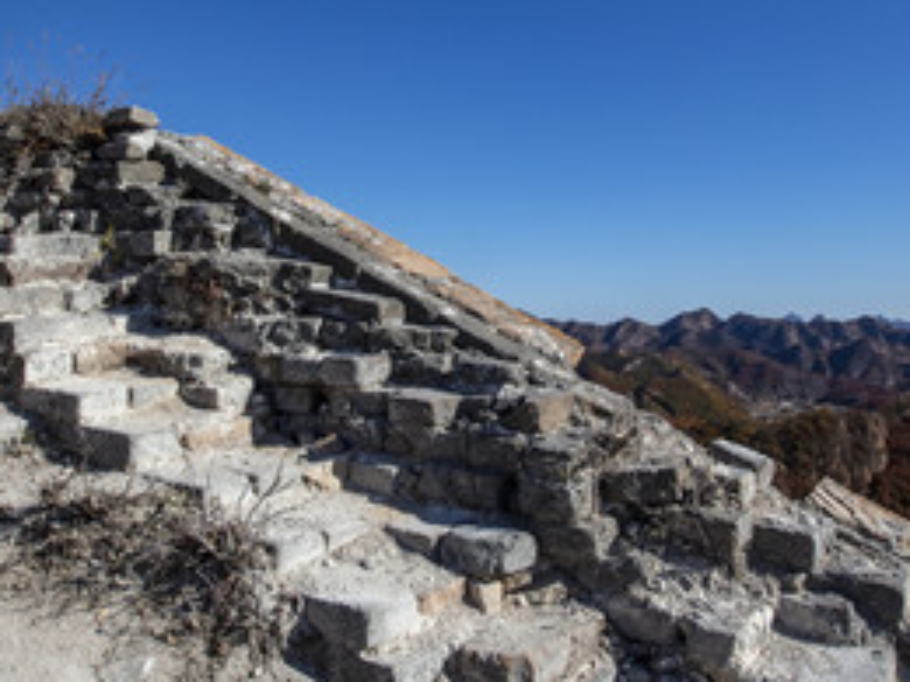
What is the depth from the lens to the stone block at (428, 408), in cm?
420.7
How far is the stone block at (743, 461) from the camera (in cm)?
452.0
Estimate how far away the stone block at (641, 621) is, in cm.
347.3
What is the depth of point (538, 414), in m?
3.99
